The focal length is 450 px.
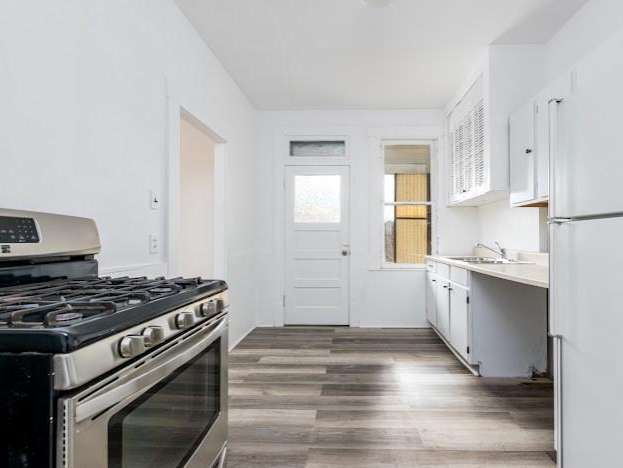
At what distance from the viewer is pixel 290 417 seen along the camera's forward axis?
8.60 ft

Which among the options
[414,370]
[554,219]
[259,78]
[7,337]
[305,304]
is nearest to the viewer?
[7,337]

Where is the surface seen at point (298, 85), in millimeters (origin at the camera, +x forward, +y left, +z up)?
(4543, 135, 1485)

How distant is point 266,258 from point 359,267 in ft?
3.70

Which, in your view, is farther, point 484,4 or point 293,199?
point 293,199

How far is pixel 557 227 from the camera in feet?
6.12

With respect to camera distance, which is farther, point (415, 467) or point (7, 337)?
point (415, 467)

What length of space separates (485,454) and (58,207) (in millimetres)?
2191

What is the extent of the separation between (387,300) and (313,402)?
2669 millimetres

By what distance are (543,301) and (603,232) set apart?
208cm

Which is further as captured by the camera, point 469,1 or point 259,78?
point 259,78

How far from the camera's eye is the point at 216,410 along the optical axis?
1.55 m

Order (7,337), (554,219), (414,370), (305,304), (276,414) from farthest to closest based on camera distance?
(305,304), (414,370), (276,414), (554,219), (7,337)

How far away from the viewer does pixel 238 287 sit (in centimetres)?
455

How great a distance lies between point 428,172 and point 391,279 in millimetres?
1354

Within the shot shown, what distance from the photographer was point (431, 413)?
2.68 metres

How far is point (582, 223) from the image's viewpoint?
1.69 m

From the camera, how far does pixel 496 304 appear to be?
11.2 ft

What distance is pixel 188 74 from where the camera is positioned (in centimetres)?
314

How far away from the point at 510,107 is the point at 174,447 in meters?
3.43

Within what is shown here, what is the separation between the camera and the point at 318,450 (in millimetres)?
2229

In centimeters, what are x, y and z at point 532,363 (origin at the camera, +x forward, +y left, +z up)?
(340, -166, -97)

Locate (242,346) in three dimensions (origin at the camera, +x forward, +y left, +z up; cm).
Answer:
(439, 67, -109)
